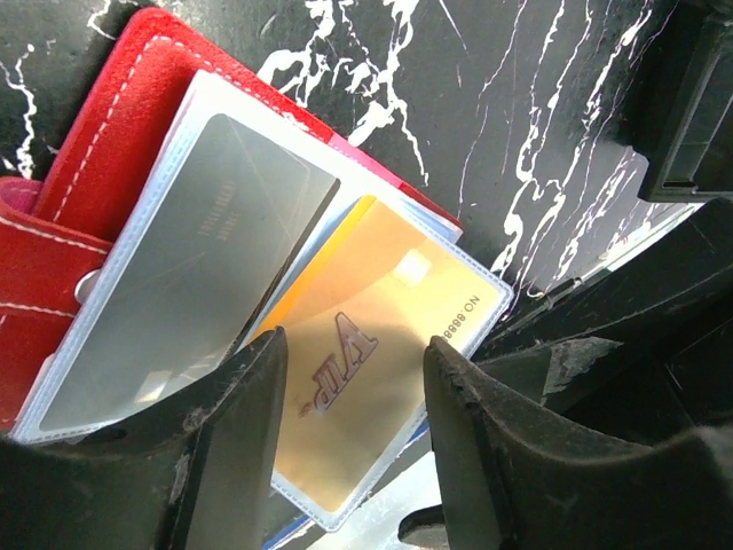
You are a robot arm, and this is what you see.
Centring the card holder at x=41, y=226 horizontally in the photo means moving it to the right.
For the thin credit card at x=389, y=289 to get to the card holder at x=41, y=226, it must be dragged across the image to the left.
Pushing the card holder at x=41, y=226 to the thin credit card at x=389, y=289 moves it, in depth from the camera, farther
